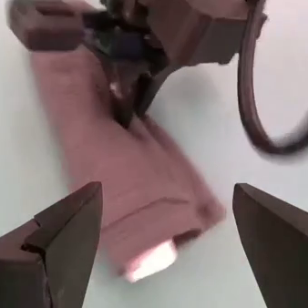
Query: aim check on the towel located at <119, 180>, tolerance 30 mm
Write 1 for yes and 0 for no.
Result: 0
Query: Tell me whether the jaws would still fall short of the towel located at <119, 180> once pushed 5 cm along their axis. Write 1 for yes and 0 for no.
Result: 1
